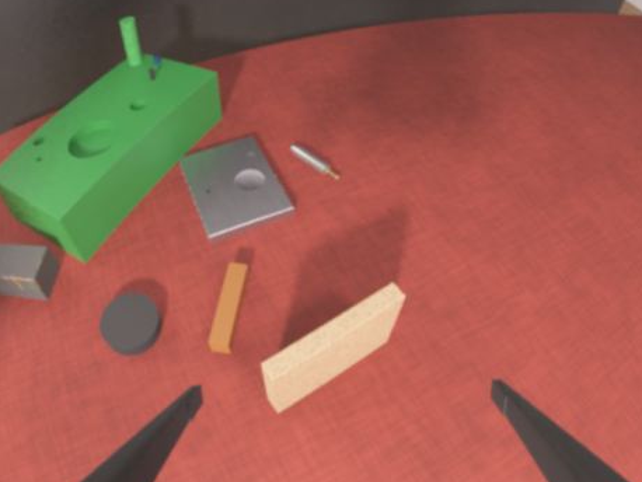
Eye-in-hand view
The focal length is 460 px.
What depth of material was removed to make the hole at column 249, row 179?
About 0.4 centimeters.
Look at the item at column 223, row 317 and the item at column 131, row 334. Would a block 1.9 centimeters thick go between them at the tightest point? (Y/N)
Y.
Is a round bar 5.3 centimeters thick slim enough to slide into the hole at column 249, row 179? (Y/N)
N.
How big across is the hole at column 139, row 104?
About 1.7 centimeters.
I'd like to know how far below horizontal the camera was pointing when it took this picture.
About 53 degrees.
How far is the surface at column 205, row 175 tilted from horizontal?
About 0 degrees.
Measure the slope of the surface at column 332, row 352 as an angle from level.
About 90 degrees.
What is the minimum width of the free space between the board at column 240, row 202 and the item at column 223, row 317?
About 3.2 centimeters.
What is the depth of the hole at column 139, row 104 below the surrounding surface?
About 0.5 centimeters.
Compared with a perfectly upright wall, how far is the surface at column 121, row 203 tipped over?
About 0 degrees.
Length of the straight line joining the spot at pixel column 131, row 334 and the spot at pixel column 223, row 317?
About 6.6 centimeters.
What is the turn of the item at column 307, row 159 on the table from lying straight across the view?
About 43 degrees.
